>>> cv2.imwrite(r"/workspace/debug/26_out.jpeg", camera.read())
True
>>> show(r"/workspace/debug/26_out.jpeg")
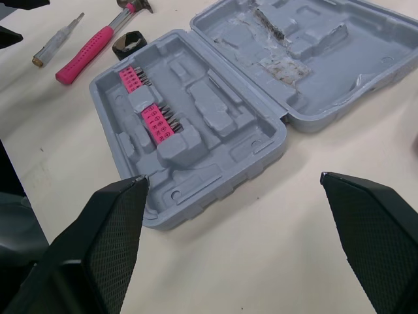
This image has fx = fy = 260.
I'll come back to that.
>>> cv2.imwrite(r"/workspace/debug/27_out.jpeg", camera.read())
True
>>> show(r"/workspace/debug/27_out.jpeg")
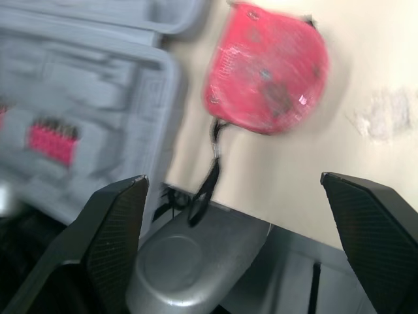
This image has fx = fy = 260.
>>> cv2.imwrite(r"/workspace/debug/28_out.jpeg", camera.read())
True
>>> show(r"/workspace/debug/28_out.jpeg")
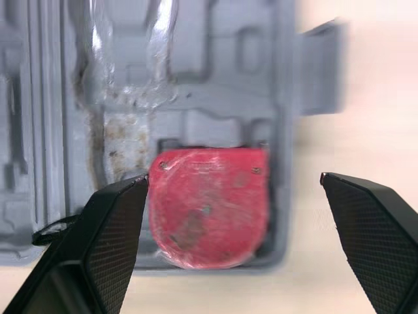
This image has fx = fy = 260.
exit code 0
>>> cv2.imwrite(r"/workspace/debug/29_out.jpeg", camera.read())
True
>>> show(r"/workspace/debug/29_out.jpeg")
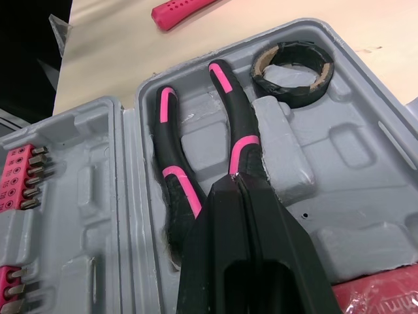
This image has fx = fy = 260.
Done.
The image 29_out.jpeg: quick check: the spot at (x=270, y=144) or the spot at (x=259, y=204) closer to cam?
spot at (x=259, y=204)
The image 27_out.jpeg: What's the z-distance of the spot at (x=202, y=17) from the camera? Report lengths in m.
0.142
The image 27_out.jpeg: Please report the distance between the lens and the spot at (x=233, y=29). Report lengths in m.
0.132
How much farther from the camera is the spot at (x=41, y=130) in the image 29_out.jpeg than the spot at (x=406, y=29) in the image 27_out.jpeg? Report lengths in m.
0.052
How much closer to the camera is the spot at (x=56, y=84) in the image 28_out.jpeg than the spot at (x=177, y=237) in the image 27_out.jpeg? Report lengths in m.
0.119
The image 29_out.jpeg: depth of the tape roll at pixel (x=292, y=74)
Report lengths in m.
0.140
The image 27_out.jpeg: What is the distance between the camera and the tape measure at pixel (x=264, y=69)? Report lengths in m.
0.129
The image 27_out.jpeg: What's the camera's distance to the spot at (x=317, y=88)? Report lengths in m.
0.120
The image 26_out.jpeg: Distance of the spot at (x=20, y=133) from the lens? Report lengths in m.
0.301
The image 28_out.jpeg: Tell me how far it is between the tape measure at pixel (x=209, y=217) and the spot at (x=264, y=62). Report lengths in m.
0.085
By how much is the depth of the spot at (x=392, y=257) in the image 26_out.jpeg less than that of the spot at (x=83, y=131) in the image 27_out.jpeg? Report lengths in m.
0.099
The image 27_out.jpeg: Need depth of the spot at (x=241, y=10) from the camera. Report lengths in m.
0.130
